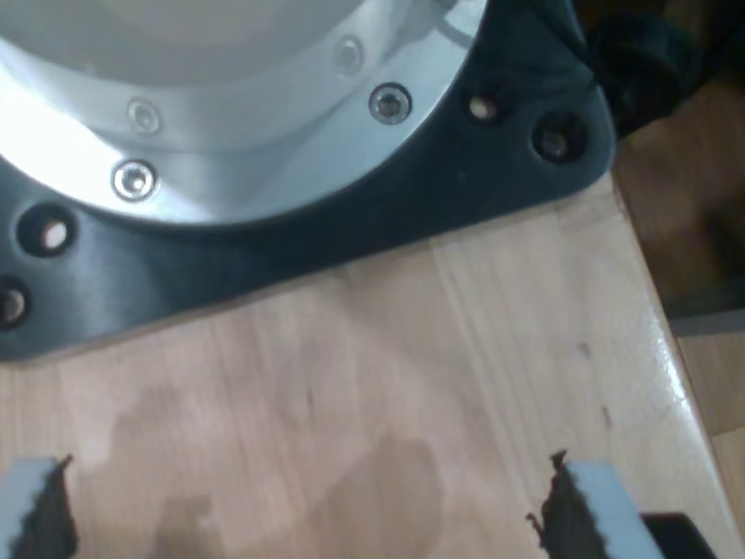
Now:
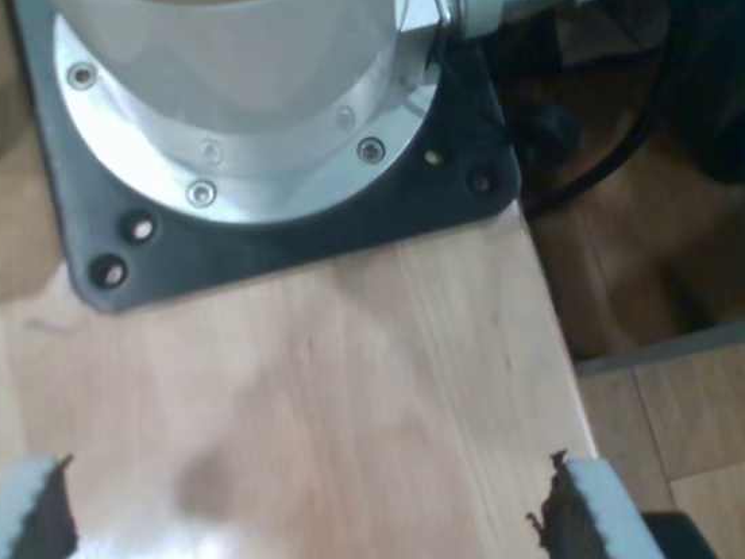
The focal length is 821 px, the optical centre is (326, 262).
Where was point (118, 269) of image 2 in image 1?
[17, 297]
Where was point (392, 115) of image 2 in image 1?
[420, 46]
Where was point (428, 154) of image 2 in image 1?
[474, 104]
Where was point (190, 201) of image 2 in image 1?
[119, 193]
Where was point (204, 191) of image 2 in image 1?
[138, 175]
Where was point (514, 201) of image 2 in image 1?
[607, 172]
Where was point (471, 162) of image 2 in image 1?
[541, 114]
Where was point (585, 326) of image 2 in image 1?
hidden
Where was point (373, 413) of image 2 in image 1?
[407, 497]
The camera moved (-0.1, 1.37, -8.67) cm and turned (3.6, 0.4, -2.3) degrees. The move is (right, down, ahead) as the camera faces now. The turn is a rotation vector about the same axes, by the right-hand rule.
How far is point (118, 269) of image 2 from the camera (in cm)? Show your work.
Match in image 1: (17, 297)
Lens distortion: small
Without the rotation = (17, 297) rotated by (-3.6, -0.4, 2.3) degrees = (7, 336)
Shift in x = 7 − 118 = -111 px
Pixels from centre = 7 − 326 = -319 px
Depth = (focal length × move right − pixels from centre × move ahead) ÷ shift = (821 × (-0.1) − (-319) × (-8.67)) ÷ (-111) = (-82.1 − 2765.73) ÷ (-111) = -2847.83 ÷ (-111) = 25.7 cm
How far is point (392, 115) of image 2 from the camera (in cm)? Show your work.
Match in image 1: (420, 46)
Lens distortion: small
Without the rotation = (420, 46) rotated by (-3.6, -0.4, 2.3) degrees = (420, 104)
Shift in x = 420 − 392 = 28 px
Pixels from centre = 420 − 326 = 94 px
Depth = (focal length × move right − pixels from centre × move ahead) ÷ shift = (821 × (-0.1) − 94 × (-8.67)) ÷ 28 = (-82.1 − (-814.98)) ÷ 28 = 732.88 ÷ 28 = 26.2 cm
